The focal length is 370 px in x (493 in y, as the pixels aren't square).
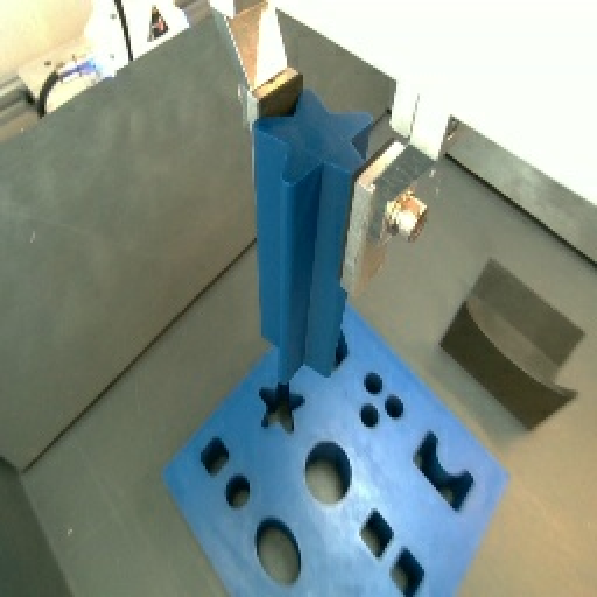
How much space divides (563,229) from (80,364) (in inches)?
25.20

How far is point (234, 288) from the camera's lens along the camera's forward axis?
18.89 inches

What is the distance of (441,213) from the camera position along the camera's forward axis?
21.36 inches

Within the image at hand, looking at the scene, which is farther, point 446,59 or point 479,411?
point 479,411

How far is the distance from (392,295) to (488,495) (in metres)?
0.209

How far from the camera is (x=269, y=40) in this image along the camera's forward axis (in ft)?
0.407

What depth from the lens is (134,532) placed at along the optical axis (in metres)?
0.355

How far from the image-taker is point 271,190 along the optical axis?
131 mm

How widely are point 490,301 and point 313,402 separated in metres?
0.262

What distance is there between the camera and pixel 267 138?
12.2 cm

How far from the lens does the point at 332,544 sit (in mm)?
309

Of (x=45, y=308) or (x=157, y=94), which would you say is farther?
(x=157, y=94)

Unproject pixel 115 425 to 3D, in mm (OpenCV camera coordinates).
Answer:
(-193, 103, 399)

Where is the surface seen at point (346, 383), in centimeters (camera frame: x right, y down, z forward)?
(5.6, 6.3, 37.1)

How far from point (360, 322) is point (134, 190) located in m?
0.278

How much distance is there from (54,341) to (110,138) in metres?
0.172

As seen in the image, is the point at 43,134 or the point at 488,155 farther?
the point at 488,155

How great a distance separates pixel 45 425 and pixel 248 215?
0.296 m

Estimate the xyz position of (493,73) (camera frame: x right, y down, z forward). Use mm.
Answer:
(40, -34, 71)

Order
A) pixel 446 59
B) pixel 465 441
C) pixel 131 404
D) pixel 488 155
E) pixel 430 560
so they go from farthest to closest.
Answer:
pixel 488 155 > pixel 131 404 > pixel 465 441 > pixel 430 560 > pixel 446 59

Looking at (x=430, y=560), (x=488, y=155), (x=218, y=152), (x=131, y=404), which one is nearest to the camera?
(x=430, y=560)

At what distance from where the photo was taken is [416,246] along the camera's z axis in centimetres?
51.4

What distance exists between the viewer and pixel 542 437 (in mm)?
402
